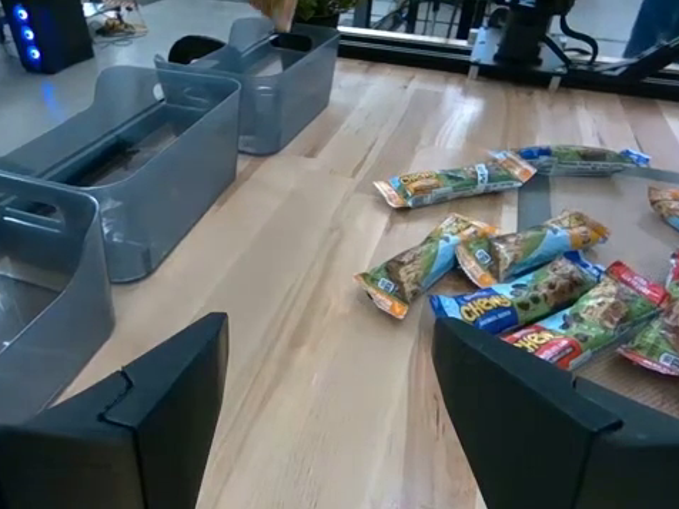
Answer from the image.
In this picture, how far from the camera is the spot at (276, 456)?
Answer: Maybe 22.3 centimeters.
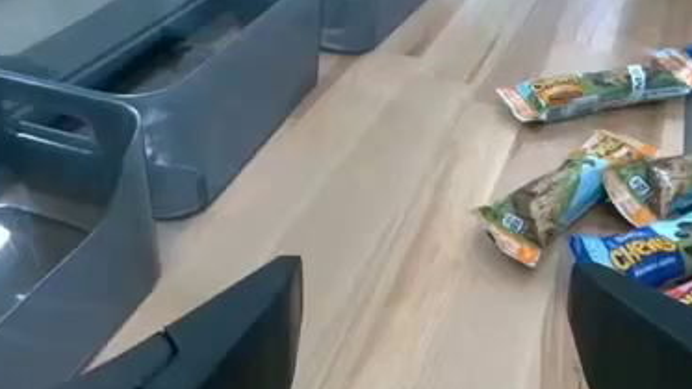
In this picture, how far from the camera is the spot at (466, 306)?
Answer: Maybe 27.4 centimeters.
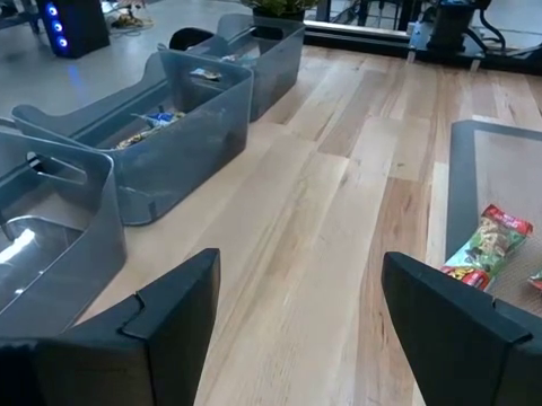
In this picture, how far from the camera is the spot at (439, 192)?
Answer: Maybe 36.4 centimeters.
